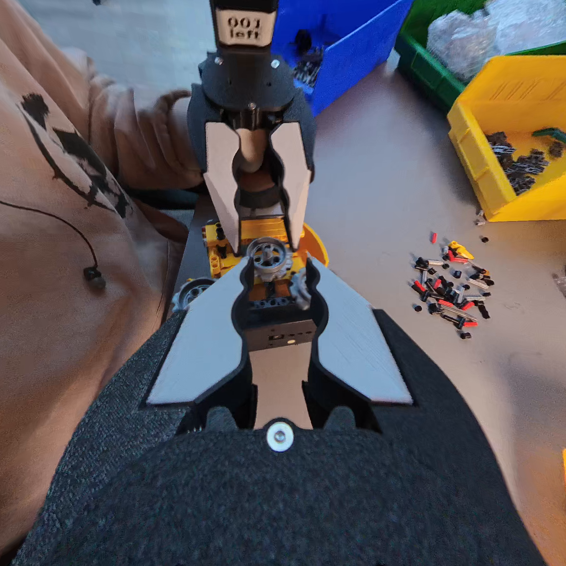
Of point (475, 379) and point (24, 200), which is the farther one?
point (475, 379)

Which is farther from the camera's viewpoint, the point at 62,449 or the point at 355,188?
the point at 355,188

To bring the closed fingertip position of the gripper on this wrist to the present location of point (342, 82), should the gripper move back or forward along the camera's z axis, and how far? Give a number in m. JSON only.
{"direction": "forward", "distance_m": 0.260}

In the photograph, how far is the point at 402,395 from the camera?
0.064 metres

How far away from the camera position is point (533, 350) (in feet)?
0.906

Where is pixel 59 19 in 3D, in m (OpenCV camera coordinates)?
(-1.704, -2.008, 1.810)

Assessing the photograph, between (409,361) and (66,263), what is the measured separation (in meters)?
0.245

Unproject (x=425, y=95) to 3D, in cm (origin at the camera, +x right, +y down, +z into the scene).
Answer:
(27.3, -35.8, 45.4)

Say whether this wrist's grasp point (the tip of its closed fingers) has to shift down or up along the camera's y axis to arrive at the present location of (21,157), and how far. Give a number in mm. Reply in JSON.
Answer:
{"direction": "up", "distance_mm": 77}

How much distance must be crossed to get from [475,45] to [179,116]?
0.445m

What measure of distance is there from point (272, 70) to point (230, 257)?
15.1 cm

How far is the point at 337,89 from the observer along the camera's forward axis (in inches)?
16.39

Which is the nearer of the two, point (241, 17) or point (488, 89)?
point (241, 17)

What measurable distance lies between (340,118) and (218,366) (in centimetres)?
49.1

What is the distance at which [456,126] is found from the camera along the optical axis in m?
0.371

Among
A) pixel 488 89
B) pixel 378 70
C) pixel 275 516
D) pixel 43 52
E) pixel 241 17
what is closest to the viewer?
pixel 275 516

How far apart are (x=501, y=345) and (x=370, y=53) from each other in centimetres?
50.6

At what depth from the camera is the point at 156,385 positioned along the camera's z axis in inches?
2.59

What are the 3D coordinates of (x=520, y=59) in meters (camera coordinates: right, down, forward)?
(0.326, -0.306, 0.325)

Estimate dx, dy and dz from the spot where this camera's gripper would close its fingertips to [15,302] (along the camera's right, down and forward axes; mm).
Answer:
(-179, 27, 6)

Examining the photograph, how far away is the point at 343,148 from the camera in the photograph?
396mm

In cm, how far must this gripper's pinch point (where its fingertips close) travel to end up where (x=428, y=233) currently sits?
28.1

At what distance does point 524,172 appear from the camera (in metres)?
0.348

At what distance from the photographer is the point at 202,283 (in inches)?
6.45

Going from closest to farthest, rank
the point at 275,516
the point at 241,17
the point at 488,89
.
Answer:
the point at 275,516
the point at 241,17
the point at 488,89

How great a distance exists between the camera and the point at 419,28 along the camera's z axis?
0.447 metres

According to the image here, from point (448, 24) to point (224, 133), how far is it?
1.500ft
